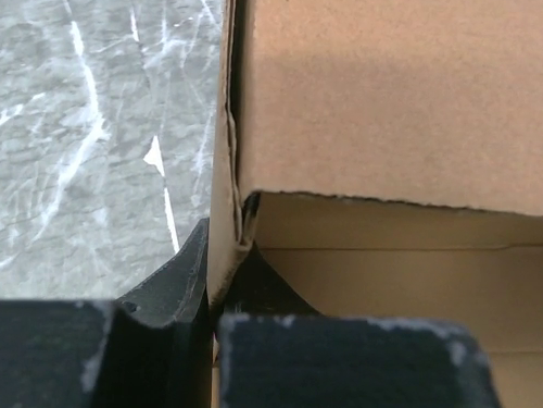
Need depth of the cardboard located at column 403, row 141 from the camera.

About 6.2cm.

